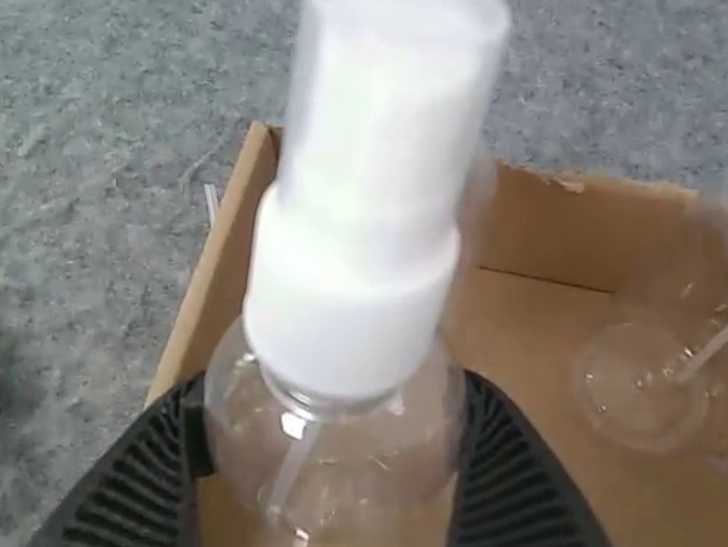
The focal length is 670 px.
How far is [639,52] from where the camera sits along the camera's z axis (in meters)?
0.27

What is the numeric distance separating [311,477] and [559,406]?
0.13 metres

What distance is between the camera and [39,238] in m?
0.24

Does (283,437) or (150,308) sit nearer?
(283,437)

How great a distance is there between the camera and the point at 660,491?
20.4 cm

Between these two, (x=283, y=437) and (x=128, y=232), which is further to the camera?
(x=128, y=232)

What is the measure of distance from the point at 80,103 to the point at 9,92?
0.03 m

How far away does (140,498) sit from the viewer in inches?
3.51

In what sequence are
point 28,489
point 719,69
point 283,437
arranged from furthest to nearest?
point 719,69 → point 28,489 → point 283,437

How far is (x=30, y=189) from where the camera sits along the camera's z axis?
24.5 cm

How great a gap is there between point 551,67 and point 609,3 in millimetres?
40

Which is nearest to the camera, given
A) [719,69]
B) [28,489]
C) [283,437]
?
[283,437]

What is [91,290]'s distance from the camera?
232mm

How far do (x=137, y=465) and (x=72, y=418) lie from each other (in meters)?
0.13

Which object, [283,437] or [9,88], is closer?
[283,437]

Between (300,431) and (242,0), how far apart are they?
0.23 m

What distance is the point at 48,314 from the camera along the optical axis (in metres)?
0.23

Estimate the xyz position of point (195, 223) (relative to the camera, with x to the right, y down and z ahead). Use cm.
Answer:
(-6.1, -1.8, 24.1)

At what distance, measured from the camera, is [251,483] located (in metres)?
0.11

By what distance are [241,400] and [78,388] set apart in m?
0.13

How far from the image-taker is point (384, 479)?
0.11 meters

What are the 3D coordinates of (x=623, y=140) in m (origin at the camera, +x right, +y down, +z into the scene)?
(0.098, -0.050, 0.259)

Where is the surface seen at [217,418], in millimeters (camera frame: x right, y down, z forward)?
(-24, 24, 112)
